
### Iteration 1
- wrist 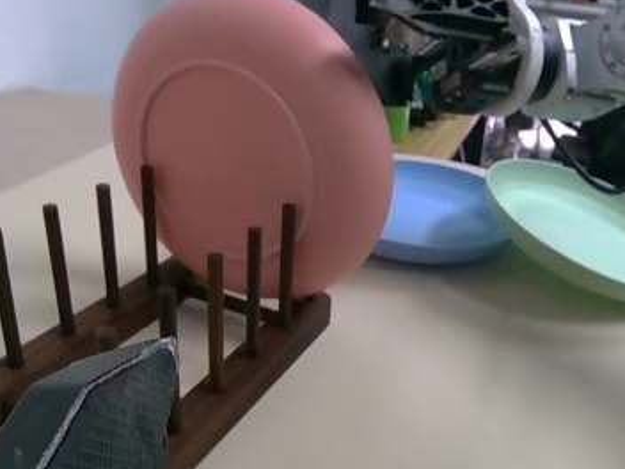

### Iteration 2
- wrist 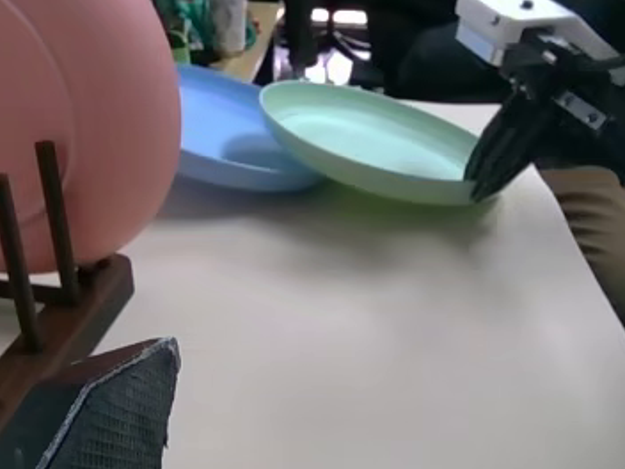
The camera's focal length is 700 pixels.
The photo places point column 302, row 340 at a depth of 13.7 in.
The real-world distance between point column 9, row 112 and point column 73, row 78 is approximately 1.4 in.
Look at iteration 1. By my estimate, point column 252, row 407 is 14.9 in from the camera.
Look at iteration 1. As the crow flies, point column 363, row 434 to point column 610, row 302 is 9.7 in.
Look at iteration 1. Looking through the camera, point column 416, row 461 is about 13.5 in away.
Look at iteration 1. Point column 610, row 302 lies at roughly 19.8 in from the camera.
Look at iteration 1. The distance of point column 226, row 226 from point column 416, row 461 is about 7.2 in.
